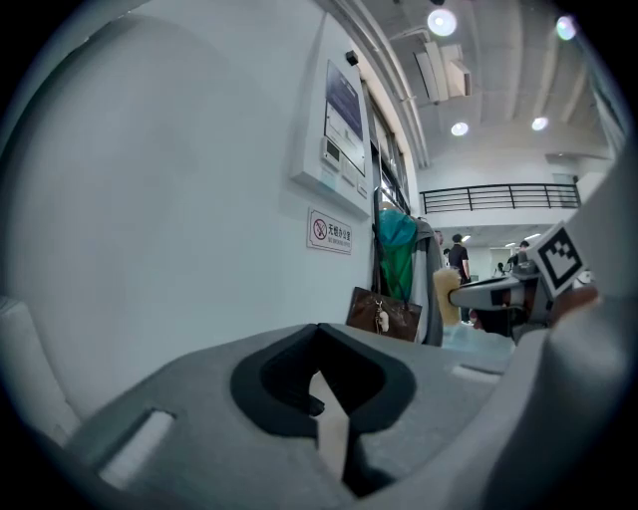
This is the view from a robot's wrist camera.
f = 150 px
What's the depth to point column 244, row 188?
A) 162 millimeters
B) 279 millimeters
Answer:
B
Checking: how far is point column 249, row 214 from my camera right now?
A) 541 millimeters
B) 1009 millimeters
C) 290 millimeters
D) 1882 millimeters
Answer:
C
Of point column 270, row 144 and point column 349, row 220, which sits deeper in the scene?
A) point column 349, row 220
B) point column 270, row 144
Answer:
A
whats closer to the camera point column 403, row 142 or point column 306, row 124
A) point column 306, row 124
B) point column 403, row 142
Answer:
A
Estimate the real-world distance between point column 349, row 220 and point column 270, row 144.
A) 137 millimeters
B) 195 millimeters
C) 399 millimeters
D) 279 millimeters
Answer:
C
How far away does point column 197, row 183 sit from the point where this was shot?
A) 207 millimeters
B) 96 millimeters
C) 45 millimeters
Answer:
A
